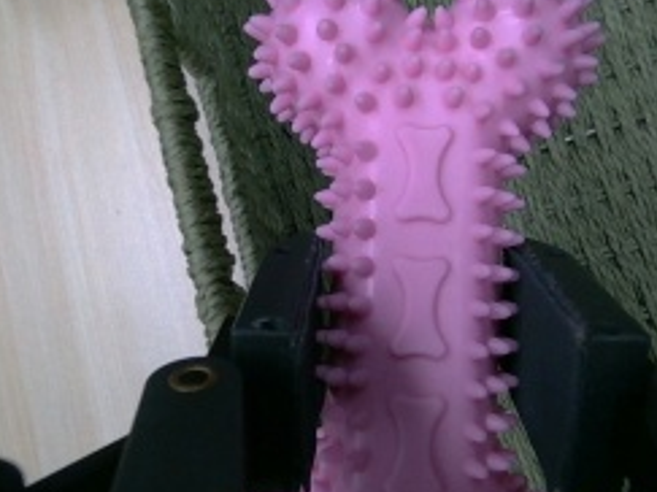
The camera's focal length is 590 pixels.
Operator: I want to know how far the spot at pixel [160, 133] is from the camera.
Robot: Around 14.7cm.
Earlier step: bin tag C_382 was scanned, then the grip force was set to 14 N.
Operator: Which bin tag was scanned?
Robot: Bin tag C_382
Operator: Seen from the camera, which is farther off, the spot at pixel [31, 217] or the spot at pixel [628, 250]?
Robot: The spot at pixel [31, 217].
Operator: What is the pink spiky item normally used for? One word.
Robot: Chewing
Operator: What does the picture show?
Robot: A pink, spiky bone-shaped toy sits between two black gripper jaws over a green woven surface, with a pale wood-like surface at the left.
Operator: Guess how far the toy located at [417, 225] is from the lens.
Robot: Around 7.9cm.
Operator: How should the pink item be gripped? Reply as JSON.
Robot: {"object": "pink item", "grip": "close the jaws on both sides of the narrow middle", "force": "gentle but firm"}
